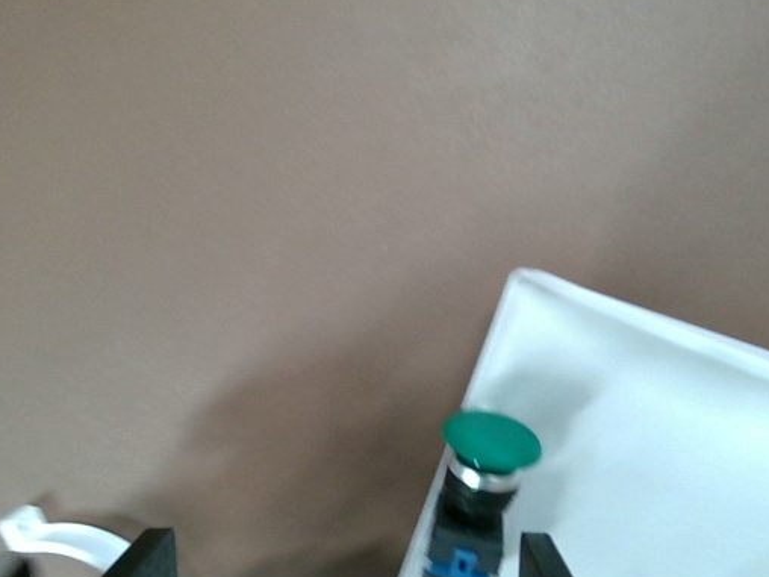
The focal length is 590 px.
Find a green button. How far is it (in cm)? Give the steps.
Location: (489, 441)
Edges: (445, 436), (541, 450)
Size in pixels = √((541 − 445)² + (450 − 436)²) = 97 px
Real size ≈ 3.7 cm
Distance = focal length × real size / size in pixels = 590 × 3.7 / 97 = 22.5 cm
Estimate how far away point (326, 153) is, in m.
0.312
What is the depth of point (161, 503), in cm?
39.4
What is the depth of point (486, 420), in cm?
23.4
